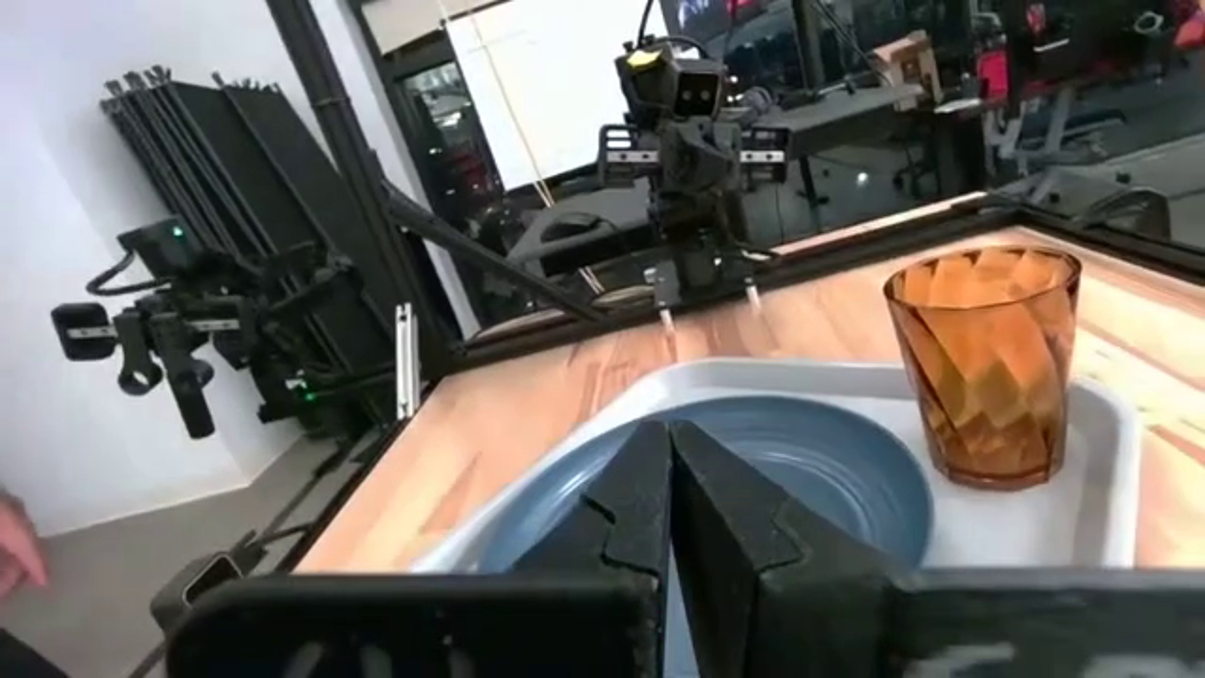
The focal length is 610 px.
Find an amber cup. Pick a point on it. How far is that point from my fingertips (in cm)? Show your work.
Where the fingertips would meet: pixel (672, 444), depth ≈ 10.9 cm
Amber cup: pixel (968, 345), depth ≈ 29.8 cm
Ahead = object depth − fingertip depth = 29.8 − 10.9 = 18.9 cm
Right of the fingertips ≈ 16.4 cm
Down from the fingertips ≈ -1.6 cm
Total distance = √(ahead² + right² + down²) = √(18.9² + 16.4² + (-1.6)²) = 25.1 cm
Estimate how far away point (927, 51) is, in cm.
233.5
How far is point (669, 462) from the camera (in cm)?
8.6
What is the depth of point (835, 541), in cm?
6.4
